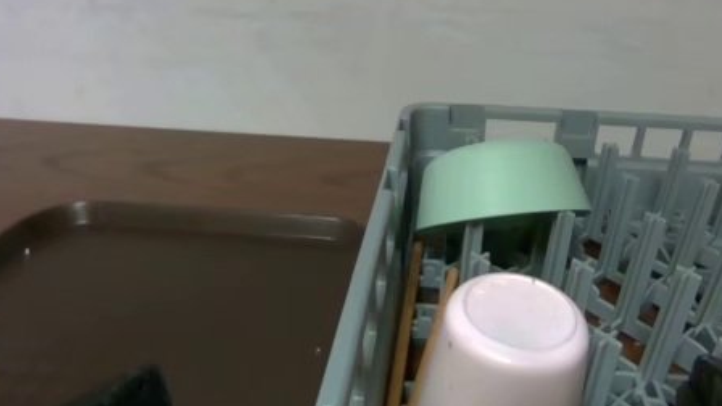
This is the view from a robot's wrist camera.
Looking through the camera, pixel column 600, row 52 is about 530 millimetres away.
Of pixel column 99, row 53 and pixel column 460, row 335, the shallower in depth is pixel column 460, row 335.
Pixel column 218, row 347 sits 339 millimetres from the camera.
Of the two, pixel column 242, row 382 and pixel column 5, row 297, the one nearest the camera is pixel column 242, row 382.
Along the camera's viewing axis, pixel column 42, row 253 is 439 millimetres out.
